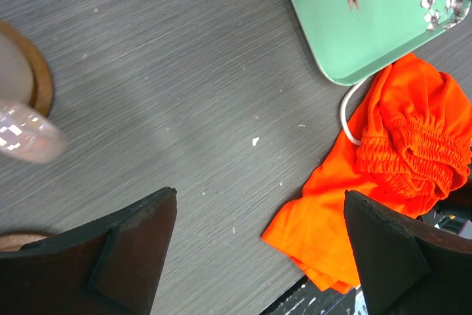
From the fingertips, the distance to the brown coaster at column 42, row 88 comes to 0.217 metres.
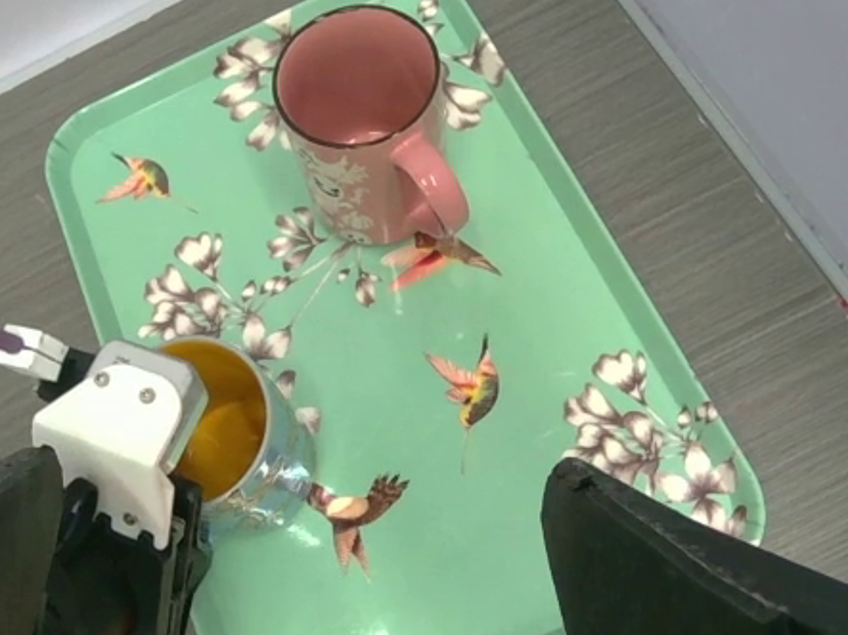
From the fingertips, the distance to the pink-maroon mug at column 360, row 73 comes to 0.355 metres.
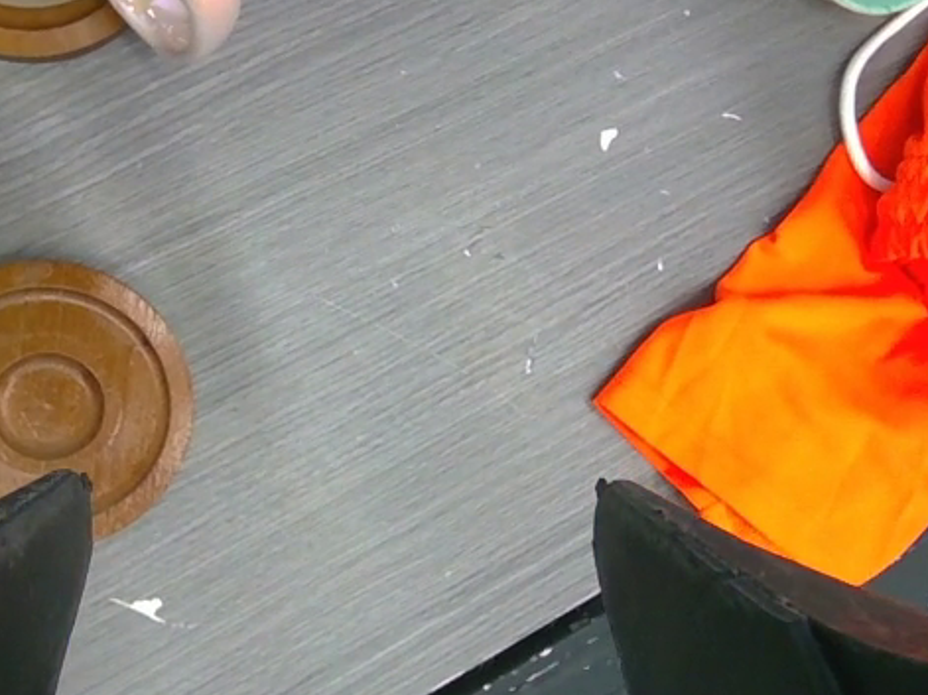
From the fingertips, the distance to the brown coaster at column 38, row 388 comes to 0.204 metres.
